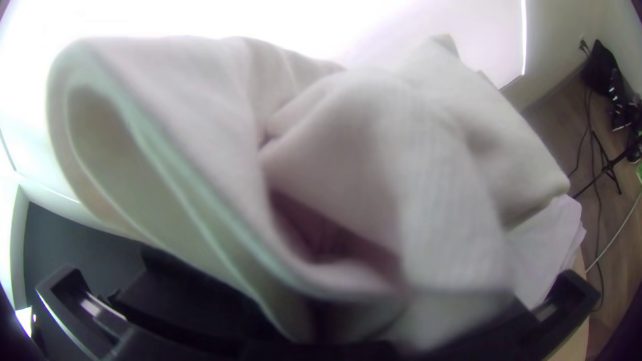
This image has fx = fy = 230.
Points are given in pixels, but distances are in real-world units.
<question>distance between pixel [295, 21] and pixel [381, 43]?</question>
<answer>~191 mm.</answer>
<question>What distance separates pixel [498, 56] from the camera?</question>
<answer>~508 mm.</answer>
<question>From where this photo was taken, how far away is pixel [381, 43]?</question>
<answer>~448 mm.</answer>
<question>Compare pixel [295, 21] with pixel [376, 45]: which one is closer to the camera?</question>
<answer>Pixel [295, 21].</answer>
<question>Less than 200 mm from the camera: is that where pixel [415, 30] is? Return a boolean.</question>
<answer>False</answer>
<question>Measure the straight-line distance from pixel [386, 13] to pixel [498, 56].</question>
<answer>~439 mm.</answer>
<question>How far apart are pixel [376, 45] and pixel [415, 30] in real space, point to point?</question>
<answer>~98 mm.</answer>
